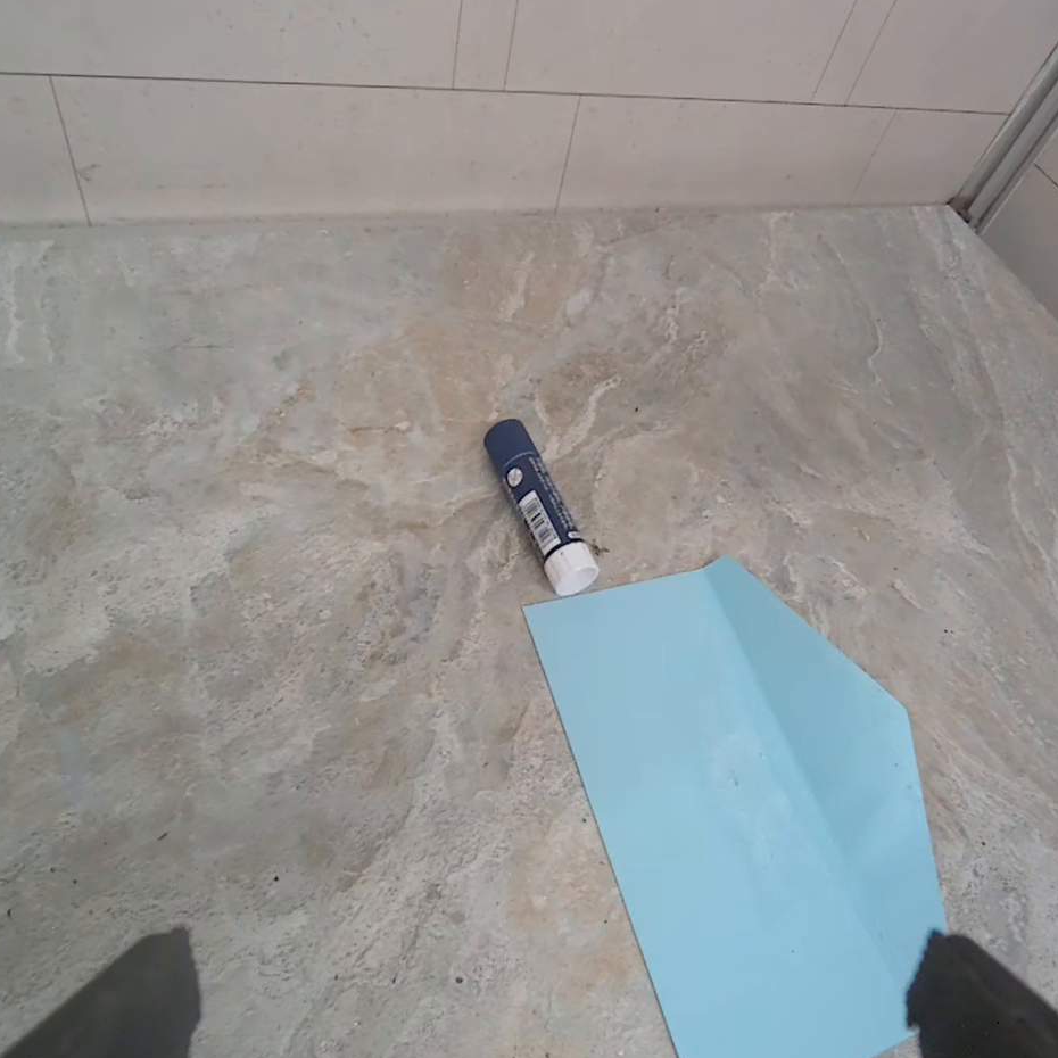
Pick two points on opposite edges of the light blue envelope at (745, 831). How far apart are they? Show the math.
True span ≈ 15.1 cm
Opposite edges: (617, 876), (917, 772)
Span in the image = √((917 − 617)² + (876 − 772)²) = 318 px
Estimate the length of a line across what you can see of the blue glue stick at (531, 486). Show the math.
True span ≈ 10.1 cm
Opposite edges: (500, 422), (582, 589)
Span in the image = √((582 − 500)² + (589 − 422)²) = 186 px
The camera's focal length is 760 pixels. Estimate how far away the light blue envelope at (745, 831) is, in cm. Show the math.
Depth = focal length × true span / span in the image = 760 × 15.1 / 318 = 36.1 cm
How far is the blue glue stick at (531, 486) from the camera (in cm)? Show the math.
Depth = focal length × true span / span in the image = 760 × 10.1 / 186 = 41.3 cm
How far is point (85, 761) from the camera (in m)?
0.31
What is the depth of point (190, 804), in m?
0.31
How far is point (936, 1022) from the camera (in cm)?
9.4
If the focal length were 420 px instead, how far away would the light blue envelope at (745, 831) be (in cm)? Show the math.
Depth = focal length × true span / span in the image = 420 × 15.1 / 318 = 19.9 cm
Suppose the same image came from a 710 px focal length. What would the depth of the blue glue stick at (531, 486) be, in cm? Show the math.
Depth = focal length × true span / span in the image = 710 × 10.1 / 186 = 38.6 cm
